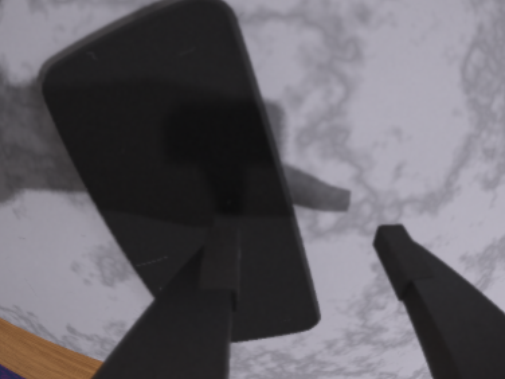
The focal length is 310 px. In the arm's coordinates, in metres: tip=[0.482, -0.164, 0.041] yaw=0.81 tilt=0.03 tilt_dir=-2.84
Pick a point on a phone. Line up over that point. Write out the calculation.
Phone: at (186, 156)
Spot straight below the gripper: (303, 210)
Offset right in the picture ≈ -0.039 m
Offset up in the picture ≈ 0.024 m
Picture right, in the arm's axes = (cos(yaw), sin(yaw)) = (cos(0.81), sin(0.81)) = (0.689, 0.724)
Picture up, in the arm's axes = (-sin(yaw), cos(yaw)) = (-0.724, 0.689)
Move = offset right * picture right + offset up * picture up = -0.039 * (0.689, 0.724) + 0.024 * (-0.724, 0.689) = (-0.044, -0.012) m
Goal = tip + move = (0.482, -0.164) + (-0.044, -0.012) = (0.438, -0.176) m
Distance to move = sqrt((-0.044)^2 + (-0.012)^2) = 0.046 m
Lined up before moving (within 0.02 m)? 0.046 >= 0.02, so no
